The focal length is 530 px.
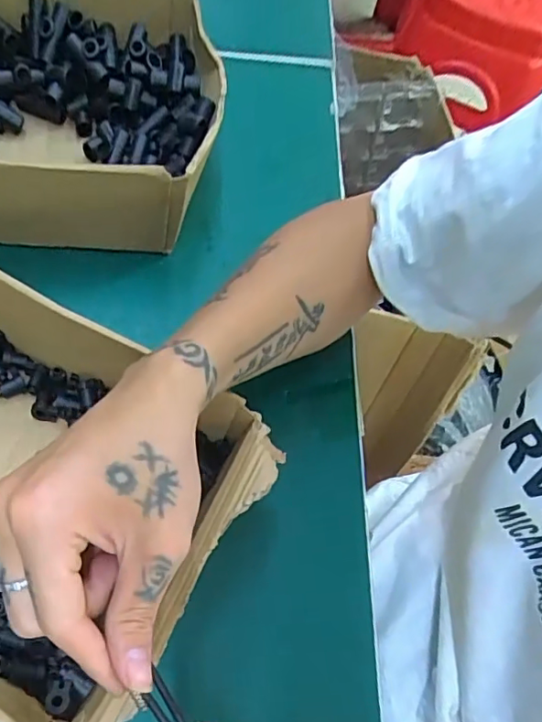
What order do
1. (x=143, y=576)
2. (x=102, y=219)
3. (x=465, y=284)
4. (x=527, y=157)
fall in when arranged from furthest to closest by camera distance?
(x=102, y=219)
(x=465, y=284)
(x=527, y=157)
(x=143, y=576)

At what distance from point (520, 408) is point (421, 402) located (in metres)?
0.322

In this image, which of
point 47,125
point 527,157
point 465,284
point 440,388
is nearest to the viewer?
point 527,157

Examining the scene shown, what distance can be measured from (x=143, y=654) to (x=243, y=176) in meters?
0.419

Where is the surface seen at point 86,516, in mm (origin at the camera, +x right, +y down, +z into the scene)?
(-64, 54, 169)

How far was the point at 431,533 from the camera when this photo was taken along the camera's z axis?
44.2 cm

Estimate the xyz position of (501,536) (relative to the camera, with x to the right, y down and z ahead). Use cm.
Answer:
(13.2, 10.9, 33.3)

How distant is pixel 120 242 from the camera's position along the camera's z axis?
417 millimetres

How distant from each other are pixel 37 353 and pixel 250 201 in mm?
235

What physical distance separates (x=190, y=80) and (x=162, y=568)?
15.85 inches

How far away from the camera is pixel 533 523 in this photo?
324mm

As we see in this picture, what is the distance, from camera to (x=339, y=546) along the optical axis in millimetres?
358

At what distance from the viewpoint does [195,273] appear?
1.440 feet

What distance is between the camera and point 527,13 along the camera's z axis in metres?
1.157

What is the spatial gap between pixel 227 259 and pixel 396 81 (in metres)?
0.467

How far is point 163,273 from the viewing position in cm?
43.4

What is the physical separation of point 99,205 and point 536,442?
302 mm

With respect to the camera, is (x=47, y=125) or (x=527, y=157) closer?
(x=527, y=157)

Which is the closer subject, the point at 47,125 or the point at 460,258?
the point at 460,258

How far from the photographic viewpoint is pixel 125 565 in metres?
0.186

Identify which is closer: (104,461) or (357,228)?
(104,461)

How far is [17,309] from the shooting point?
318mm

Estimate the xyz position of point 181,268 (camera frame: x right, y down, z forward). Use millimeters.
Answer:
(-75, -63, 437)
